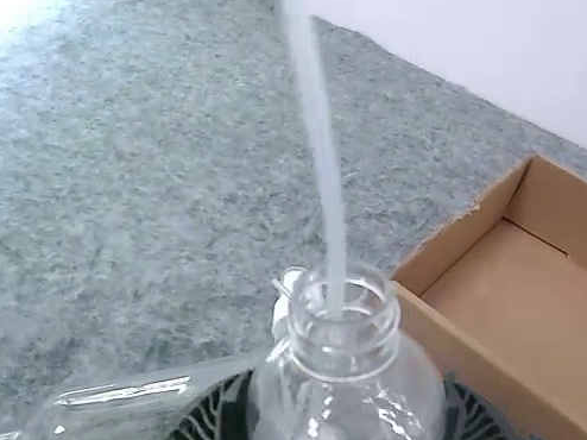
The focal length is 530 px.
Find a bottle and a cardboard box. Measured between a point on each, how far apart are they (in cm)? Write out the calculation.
Bottle: pixel (346, 398), depth ≈ 10.6 cm
Cardboard box: pixel (562, 301), depth ≈ 32.7 cm
Gap across the image ≈ 13.4 cm
Depth gap = 32.7 - 10.6 = 22.1 cm
Straight-line distance = sqrt(gap across the image^2 + depth gap^2) = sqrt(13.4^2 + 22.1^2) = 25.8 cm
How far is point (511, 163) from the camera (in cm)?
41.6
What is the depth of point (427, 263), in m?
0.286
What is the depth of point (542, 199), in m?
0.339
